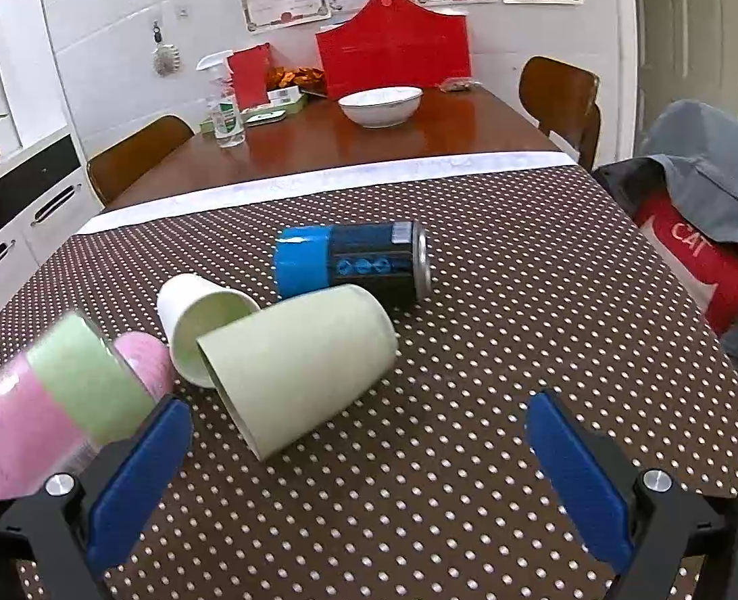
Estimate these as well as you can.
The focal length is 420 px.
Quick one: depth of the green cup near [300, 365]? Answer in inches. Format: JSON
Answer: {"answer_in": 8}
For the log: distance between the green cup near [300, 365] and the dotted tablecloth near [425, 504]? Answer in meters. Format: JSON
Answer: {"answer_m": 0.10}
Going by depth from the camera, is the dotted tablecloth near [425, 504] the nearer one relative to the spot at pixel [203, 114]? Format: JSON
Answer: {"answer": true}
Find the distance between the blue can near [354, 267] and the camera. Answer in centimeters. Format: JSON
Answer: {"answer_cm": 30}
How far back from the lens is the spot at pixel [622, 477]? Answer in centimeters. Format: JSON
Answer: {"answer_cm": 7}
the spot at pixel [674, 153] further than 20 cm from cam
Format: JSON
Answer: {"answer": true}
